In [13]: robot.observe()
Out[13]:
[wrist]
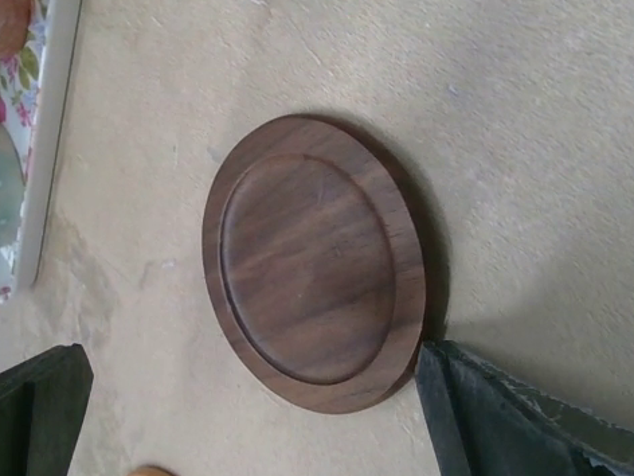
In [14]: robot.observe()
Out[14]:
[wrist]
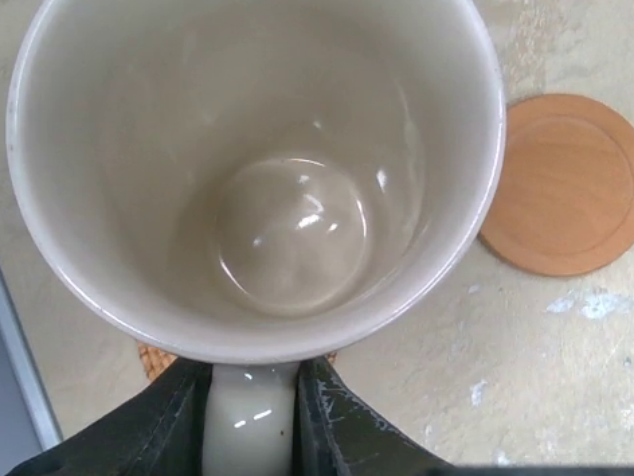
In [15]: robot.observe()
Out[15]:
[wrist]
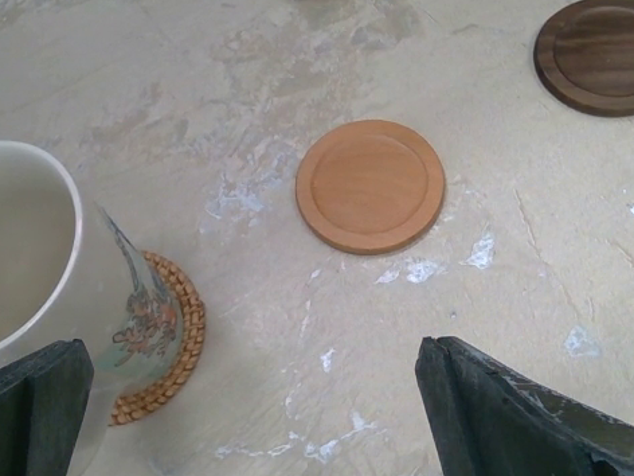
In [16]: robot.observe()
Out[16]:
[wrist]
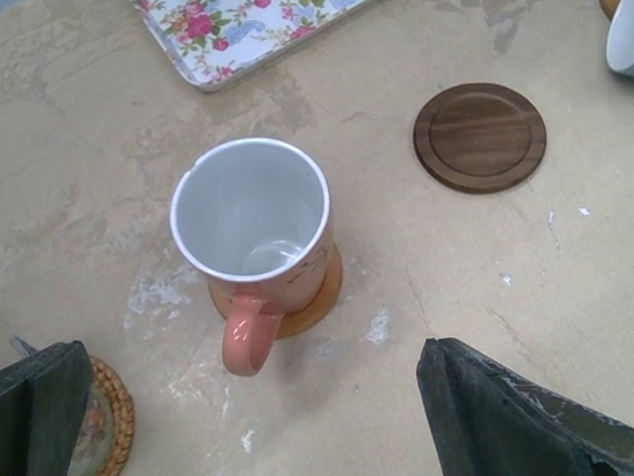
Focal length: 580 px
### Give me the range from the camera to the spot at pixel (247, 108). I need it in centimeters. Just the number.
45.1

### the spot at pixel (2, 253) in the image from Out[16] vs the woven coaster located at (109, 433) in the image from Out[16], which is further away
spot at pixel (2, 253) in the image from Out[16]

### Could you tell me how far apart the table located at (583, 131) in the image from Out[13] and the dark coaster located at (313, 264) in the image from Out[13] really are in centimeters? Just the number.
7.9

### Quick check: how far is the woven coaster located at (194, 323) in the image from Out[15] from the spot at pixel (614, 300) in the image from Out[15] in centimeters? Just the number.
23.3

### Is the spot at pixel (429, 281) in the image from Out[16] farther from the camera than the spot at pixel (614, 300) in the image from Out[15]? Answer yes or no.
Yes

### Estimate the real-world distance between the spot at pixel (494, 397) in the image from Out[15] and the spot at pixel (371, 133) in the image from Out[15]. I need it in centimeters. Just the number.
28.2

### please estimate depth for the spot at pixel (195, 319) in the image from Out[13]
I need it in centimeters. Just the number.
22.1

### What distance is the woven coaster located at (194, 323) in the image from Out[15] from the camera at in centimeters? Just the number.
33.6

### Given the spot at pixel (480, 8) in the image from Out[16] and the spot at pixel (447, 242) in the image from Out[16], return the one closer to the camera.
spot at pixel (447, 242) in the image from Out[16]

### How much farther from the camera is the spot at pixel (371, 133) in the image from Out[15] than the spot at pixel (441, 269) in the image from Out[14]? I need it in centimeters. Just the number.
26.9

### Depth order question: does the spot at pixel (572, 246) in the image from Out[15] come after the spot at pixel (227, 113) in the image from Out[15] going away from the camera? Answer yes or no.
No

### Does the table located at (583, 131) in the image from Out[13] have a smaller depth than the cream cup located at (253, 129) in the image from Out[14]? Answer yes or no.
Yes

